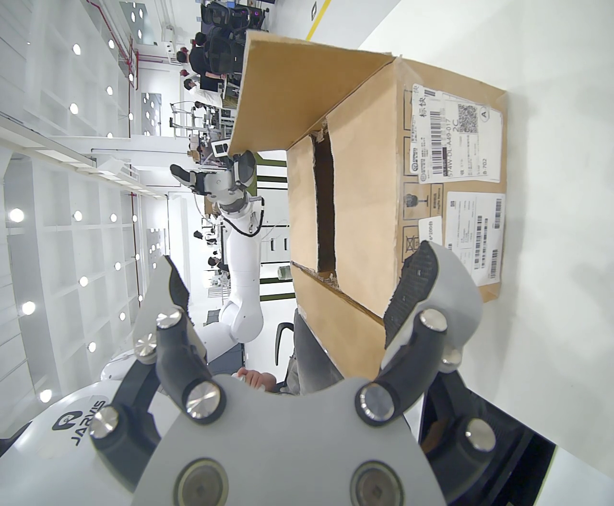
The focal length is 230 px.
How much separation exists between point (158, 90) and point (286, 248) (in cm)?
670.7

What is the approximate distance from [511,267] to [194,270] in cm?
718.6

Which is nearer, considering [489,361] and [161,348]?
[161,348]

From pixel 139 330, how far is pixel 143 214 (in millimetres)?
8341

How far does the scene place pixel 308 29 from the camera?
2.067m

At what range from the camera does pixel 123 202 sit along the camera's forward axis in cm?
664.4

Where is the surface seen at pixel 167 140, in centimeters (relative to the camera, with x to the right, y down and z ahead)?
(-310.2, -245.6, 533.1)

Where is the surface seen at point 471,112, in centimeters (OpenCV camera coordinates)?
(17.4, -13.1, 21.2)

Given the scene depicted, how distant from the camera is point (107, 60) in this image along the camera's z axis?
513.9 centimetres

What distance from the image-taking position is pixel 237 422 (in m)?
0.054

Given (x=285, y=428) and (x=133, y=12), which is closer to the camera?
(x=285, y=428)

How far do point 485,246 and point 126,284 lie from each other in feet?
27.044

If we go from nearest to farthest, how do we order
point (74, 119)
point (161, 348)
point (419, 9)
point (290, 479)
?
point (290, 479) < point (161, 348) < point (419, 9) < point (74, 119)

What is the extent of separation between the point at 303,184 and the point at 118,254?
7.830 metres

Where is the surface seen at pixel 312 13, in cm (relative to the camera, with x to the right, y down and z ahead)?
(14.2, -211.3, 194.8)

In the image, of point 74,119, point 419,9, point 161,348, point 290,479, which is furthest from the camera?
point 74,119

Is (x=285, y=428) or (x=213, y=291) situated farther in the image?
(x=213, y=291)

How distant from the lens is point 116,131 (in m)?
5.793

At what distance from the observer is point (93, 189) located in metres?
5.489

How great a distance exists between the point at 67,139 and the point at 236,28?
4.228 meters

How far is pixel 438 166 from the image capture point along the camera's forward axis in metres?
0.209

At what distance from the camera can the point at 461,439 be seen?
0.172 ft

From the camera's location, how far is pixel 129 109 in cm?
598.3
